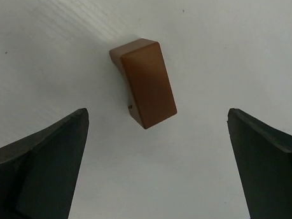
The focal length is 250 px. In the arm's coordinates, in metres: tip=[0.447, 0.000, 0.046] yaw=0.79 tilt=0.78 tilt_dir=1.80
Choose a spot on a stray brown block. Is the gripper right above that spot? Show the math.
Stray brown block: at (143, 83)
Going straight down, the gripper lands at: (142, 96)
Gap right in the picture ≈ 0.002 m
Gap up in the picture ≈ 0.009 m
Picture right, in the arm's axes = (cos(yaw), sin(yaw)) = (cos(0.79), sin(0.79)) = (0.704, 0.710)
Picture up, in the arm's axes = (-sin(yaw), cos(yaw)) = (-0.710, 0.704)
Move = gap right · picture right + gap up · picture up = 0.002 · (0.704, 0.710) + 0.009 · (-0.710, 0.704) = (-0.005, 0.008) m
New position = tip + move = (0.447, 0.000) + (-0.005, 0.008) = (0.442, 0.008) m
Distance to move = √((-0.005)² + 0.008²) = 0.009 m
Lined up (within 0.02 m)? 0.009 < 0.02, so yes
